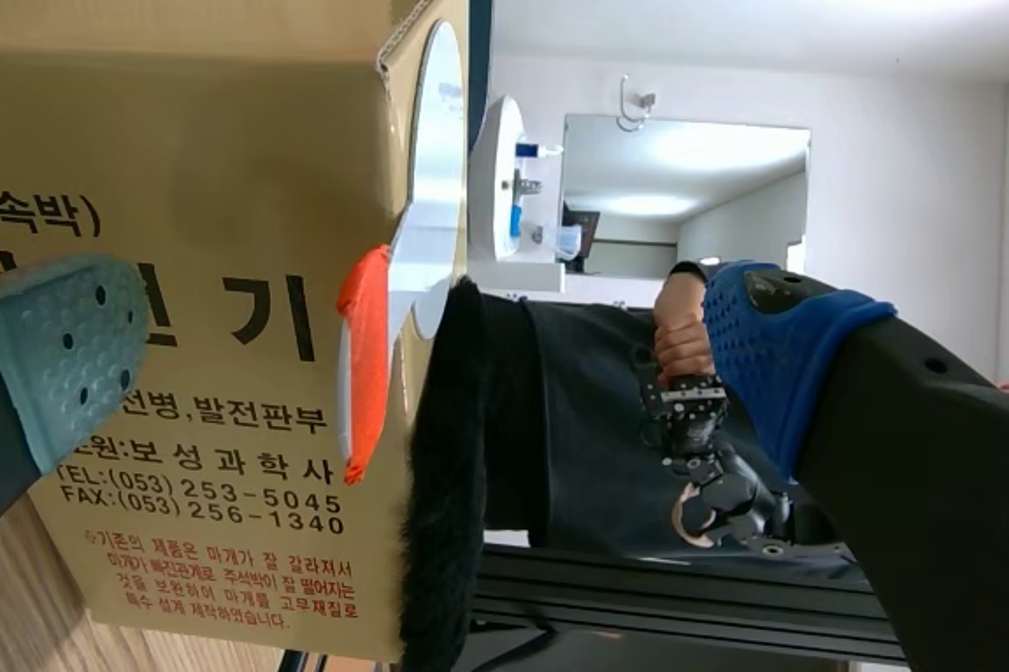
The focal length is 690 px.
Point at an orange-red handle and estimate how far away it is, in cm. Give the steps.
Position in the image: (364, 358)
Edges: (360, 480), (363, 255)
Apparent size = √((363 - 360)² + (480 - 255)²) = 225 px
Physical size ≈ 3.1 cm
Distance = focal length · physical size / apparent size = 690 · 3.1 / 225 = 9.5 cm
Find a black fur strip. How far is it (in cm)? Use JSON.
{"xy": [444, 499], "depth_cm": 15.1}
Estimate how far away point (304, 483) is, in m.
0.152
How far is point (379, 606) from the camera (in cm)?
17.3
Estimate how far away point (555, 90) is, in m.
2.588
